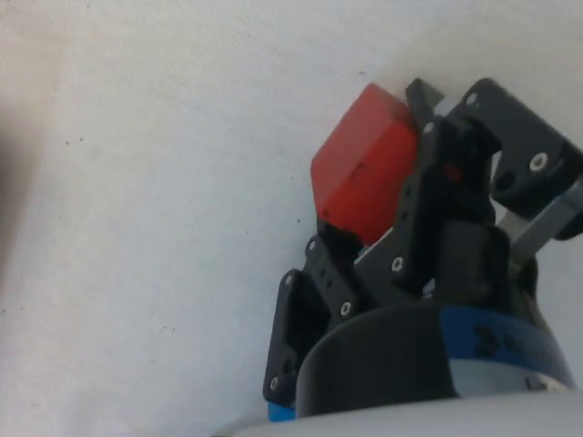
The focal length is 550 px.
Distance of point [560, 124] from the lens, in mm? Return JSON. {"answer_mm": 260}
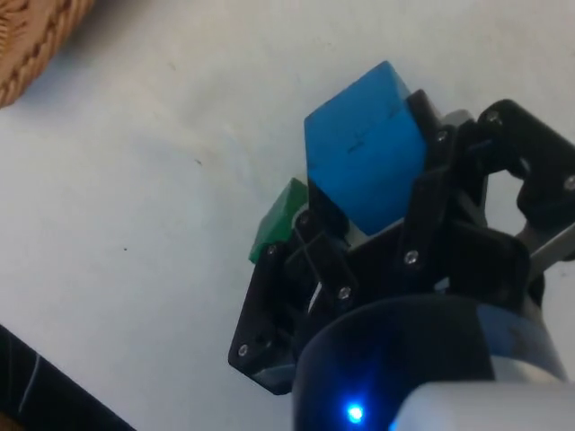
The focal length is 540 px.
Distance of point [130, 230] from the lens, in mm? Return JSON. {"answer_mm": 439}
